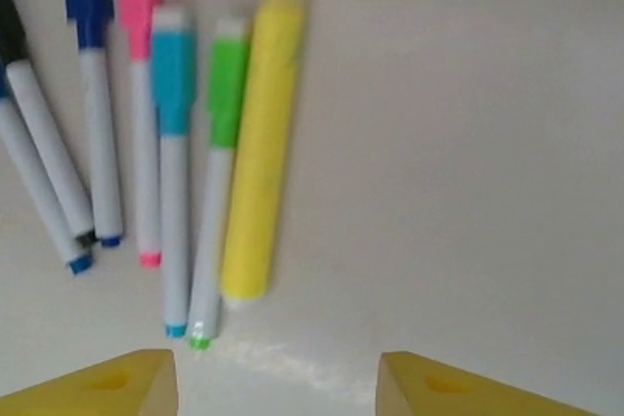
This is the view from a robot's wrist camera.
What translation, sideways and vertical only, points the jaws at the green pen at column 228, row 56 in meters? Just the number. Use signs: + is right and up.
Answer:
[-0.015, +0.016]
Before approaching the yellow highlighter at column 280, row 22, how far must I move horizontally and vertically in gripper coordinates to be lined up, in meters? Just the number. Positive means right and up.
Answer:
[+0.001, +0.027]
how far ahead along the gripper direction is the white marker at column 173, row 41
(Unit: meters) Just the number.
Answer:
0.126
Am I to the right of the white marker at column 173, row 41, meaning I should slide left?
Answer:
yes
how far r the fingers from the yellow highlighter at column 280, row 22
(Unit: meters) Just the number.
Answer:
0.117
